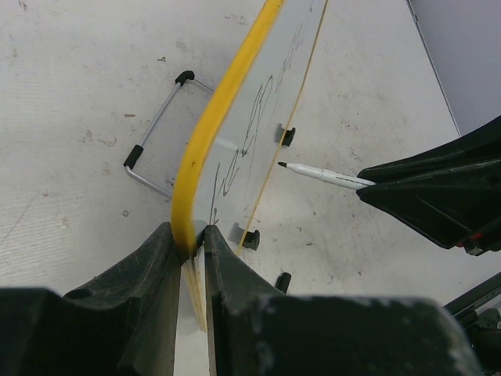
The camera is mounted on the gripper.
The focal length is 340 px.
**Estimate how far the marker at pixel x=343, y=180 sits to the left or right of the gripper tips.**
right by 4.6 inches

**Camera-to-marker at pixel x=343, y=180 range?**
10.6 inches

